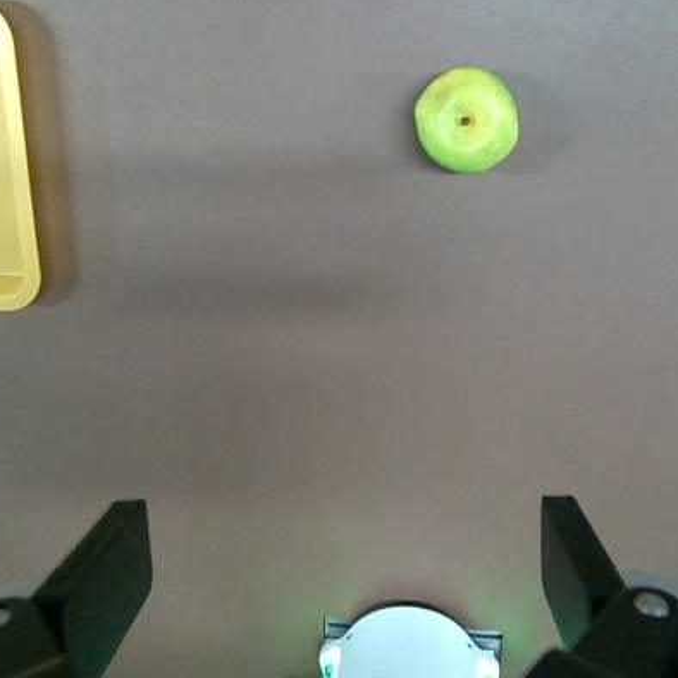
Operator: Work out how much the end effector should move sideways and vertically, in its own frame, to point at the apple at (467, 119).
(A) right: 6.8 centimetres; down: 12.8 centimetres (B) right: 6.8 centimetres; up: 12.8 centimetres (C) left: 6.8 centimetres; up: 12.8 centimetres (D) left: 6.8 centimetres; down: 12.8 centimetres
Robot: (B) right: 6.8 centimetres; up: 12.8 centimetres
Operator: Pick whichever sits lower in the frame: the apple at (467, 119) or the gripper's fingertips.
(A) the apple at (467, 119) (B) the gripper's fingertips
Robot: (B) the gripper's fingertips
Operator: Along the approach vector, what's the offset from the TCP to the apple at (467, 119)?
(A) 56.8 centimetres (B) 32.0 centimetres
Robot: (B) 32.0 centimetres
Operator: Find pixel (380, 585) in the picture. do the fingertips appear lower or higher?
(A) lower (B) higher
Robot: (B) higher
